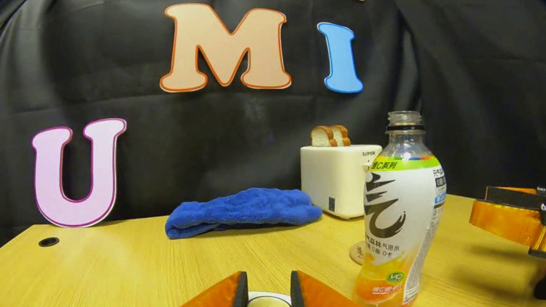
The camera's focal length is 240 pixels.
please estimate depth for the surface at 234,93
The surface at 234,93 sits about 65.2 cm away.

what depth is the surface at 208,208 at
Maybe 45.2 cm.

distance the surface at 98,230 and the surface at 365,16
Approximately 133.1 cm.

